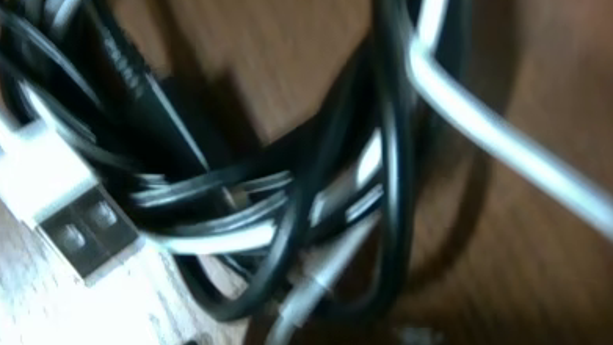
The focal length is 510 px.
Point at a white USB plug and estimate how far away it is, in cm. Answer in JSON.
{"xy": [43, 182], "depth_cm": 8.8}
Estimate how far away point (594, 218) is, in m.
0.099
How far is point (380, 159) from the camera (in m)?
0.084
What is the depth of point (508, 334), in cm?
10.2
